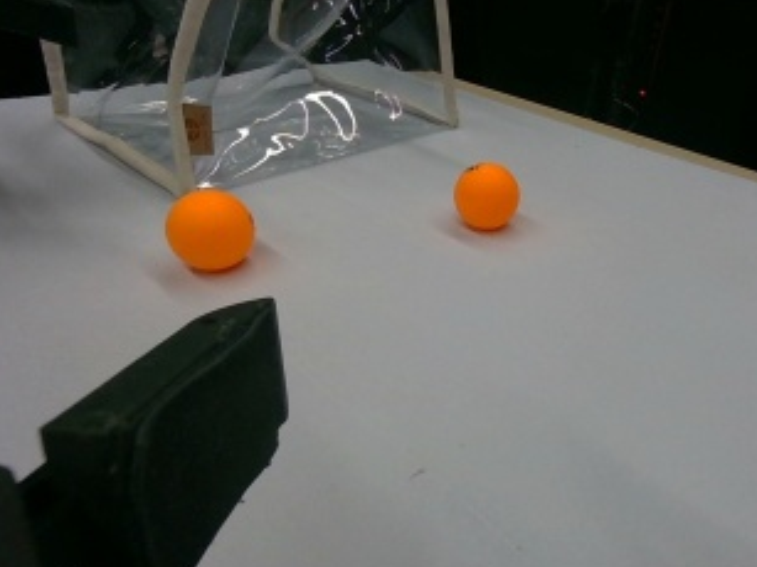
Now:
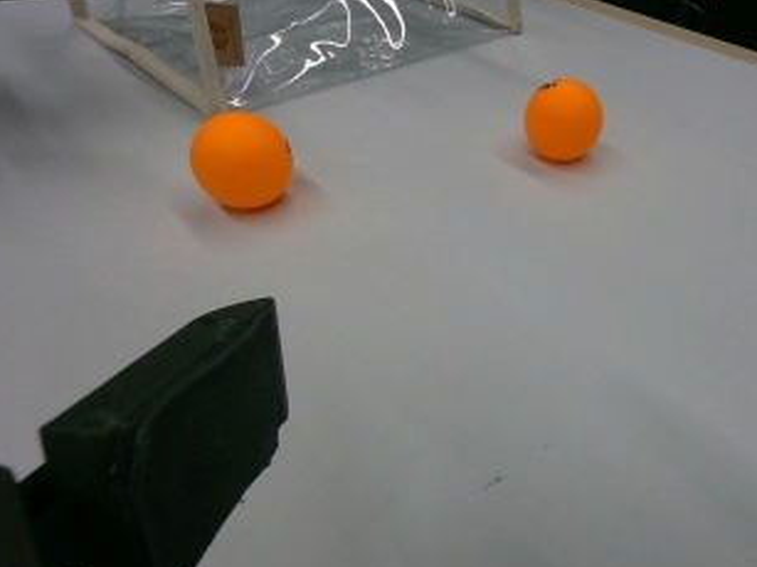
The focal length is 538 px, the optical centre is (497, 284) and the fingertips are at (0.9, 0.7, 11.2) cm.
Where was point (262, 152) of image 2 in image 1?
[228, 223]
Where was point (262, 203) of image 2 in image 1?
[227, 265]
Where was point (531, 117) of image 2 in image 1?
[459, 194]
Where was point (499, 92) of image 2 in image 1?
[437, 176]
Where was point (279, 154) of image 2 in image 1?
[244, 224]
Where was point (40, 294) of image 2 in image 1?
[24, 342]
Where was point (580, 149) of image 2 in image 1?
[501, 218]
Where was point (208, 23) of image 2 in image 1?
[183, 119]
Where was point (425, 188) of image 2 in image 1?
[369, 252]
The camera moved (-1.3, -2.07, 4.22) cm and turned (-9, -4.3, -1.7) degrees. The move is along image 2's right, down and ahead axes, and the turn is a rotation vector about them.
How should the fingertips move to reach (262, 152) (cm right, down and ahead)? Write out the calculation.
In image 1: (228, 223)
Lens distortion: small
Corrected for the turn = (228, 223) rotated by (9, 4.3, 1.7) degrees = (272, 131)
Shift in y = 131 - 152 = -21 px
Pixels from centre = 131 - 284 = -153 px
Depth = (focal length · move down - pixels from centre · move ahead) / shift = (538 · (-2.07) - (-153) · 4.22) / (-21) = (-1113.66 - (-645.66)) / (-21) = -468 / (-21) = 22.3 cm
Right of the camera = (x - centre x) · depth / focal length = (262 - 497) · 22.3 / 538 = -9.7 cm
Down from the camera = (y - centre y) · depth / focal length = (152 - 284) · 22.3 / 538 = -5.5 cm
Offset = (right, down, depth) - fingertips = (-9.7, -5.5, 22.3) - (0.9, 0.7, 11.2) = (-10.6, -6.2, 11.1) cm
Between the fingers? no
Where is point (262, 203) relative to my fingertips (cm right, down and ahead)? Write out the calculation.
In image 1: (227, 265)
Lens distortion: small
Corrected for the turn = (227, 265) rotated by (9, 4.3, 1.7) degrees = (273, 174)
Shift in y = 174 - 203 = -29 px
Pixels from centre = 174 - 284 = -110 px
Depth = (focal length · move down - pixels from centre · move ahead) / shift = (538 · (-2.07) - (-110) · 4.22) / (-29) = (-1113.66 - (-464.2)) / (-29) = -649.46 / (-29) = 22.4 cm
Right of the camera = (x - centre x) · depth / focal length = (262 - 497) · 22.4 / 538 = -9.8 cm
Down from the camera = (y - centre y) · depth / focal length = (203 - 284) · 22.4 / 538 = -3.4 cm
Offset = (right, down, depth) - fingertips = (-9.8, -3.4, 22.4) - (0.9, 0.7, 11.2) = (-10.7, -4.1, 11.2) cm
Between the fingers? no
